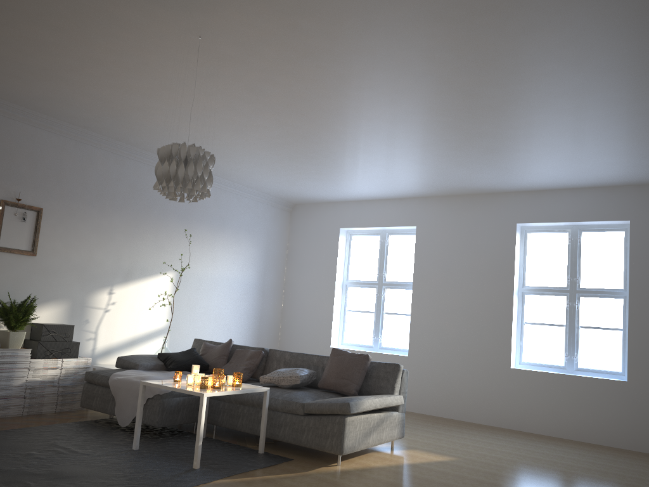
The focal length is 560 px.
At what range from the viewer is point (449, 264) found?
23.4 feet

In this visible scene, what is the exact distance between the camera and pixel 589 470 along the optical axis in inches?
186

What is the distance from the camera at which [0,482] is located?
3.20m

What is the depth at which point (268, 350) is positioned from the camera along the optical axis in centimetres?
573

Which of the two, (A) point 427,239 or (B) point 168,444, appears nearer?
(B) point 168,444

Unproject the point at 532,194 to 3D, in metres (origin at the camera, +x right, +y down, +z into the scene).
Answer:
(2.47, -0.68, 6.70)

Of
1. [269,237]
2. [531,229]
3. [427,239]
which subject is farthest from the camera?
[269,237]

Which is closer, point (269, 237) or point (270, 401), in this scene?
point (270, 401)

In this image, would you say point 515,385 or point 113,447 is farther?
point 515,385

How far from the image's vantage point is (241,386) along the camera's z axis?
434 cm

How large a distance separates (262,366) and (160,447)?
1.55 m

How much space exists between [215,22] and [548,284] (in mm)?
5011

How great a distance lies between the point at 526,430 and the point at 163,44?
214 inches

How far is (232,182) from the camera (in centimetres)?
750

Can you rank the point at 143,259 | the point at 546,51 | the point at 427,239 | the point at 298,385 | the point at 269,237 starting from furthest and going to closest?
the point at 269,237 > the point at 427,239 > the point at 143,259 > the point at 298,385 > the point at 546,51

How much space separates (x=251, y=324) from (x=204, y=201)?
191cm

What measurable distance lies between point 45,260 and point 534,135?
185 inches

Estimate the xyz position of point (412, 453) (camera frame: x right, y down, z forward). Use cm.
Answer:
(75, 172, 483)

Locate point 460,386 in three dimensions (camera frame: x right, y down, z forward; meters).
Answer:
(1.66, 1.63, 6.84)

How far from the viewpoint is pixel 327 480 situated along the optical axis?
380 centimetres

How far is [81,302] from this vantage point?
578 cm

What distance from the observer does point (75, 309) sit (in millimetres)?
5720

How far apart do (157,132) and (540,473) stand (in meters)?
4.64
